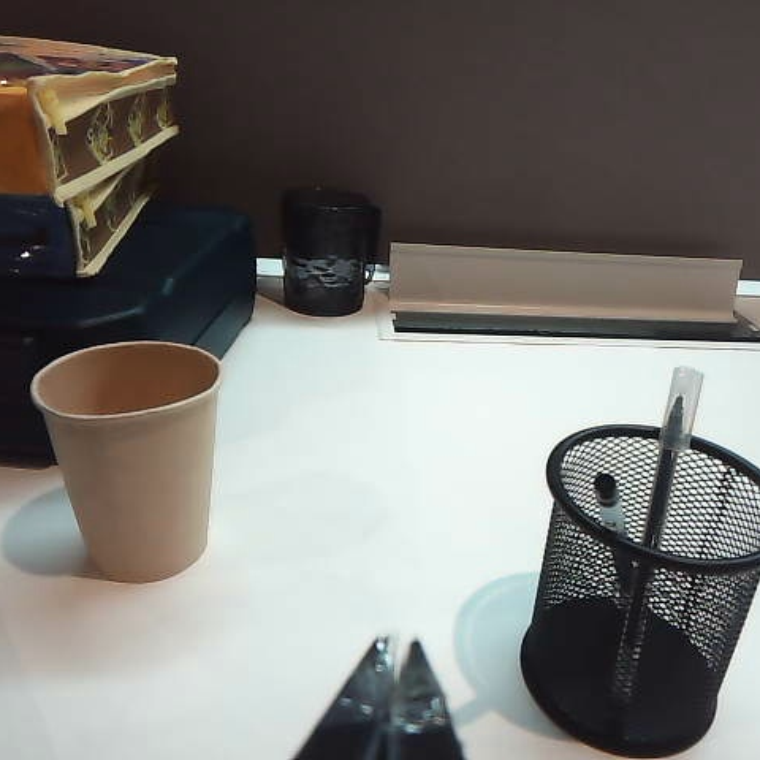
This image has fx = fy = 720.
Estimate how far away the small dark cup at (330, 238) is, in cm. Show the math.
Physical size: about 11.1 cm
Edge pixels: (330, 190), (330, 315)
Apparent size = 315 - 190 = 125 px
Depth = focal length * physical size / apparent size = 720 * 11.1 / 125 = 63.9 cm
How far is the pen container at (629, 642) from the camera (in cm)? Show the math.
Physical size: about 7.5 cm
Edge pixels: (546, 548), (739, 632)
Apparent size = sqrt((739 - 546)^2 + (632 - 548)^2) = 210 px
Depth = focal length * physical size / apparent size = 720 * 7.5 / 210 = 25.7 cm
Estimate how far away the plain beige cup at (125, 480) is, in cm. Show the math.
Physical size: about 10.9 cm
Edge pixels: (125, 342), (125, 580)
Apparent size = 580 - 342 = 238 px
Depth = focal length * physical size / apparent size = 720 * 10.9 / 238 = 33.0 cm
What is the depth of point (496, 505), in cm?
41.4
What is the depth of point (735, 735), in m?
0.289
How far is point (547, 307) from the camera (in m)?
0.733
